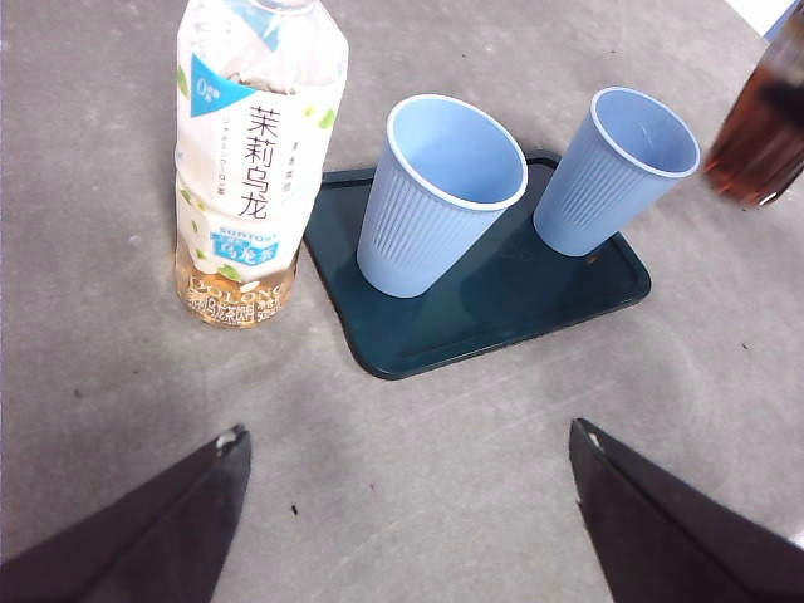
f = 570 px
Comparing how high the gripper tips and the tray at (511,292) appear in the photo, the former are lower.
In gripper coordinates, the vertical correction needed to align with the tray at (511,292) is 2.6 in down.
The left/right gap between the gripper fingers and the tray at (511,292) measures 2.8 in to the right.
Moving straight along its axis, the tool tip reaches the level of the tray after 11.1 in.
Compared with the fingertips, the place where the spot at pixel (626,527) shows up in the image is lower.
